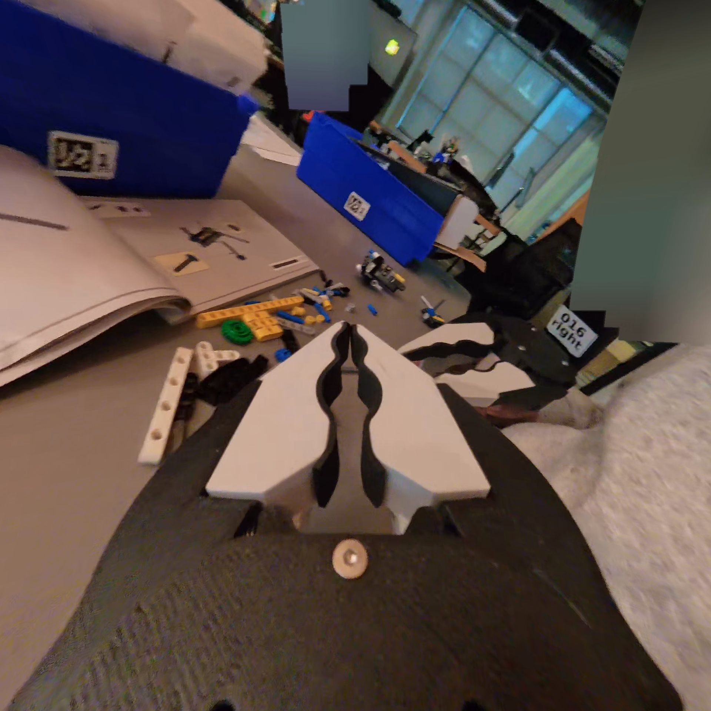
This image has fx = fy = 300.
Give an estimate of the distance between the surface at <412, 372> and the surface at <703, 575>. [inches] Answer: 6.3 in.
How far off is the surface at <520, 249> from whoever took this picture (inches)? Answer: 91.4 in.
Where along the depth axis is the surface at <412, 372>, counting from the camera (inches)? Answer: 4.0 in.
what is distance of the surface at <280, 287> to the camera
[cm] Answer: 29.3 cm.
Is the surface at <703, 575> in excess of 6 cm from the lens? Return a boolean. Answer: True
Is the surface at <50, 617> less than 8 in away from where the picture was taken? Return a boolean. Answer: True
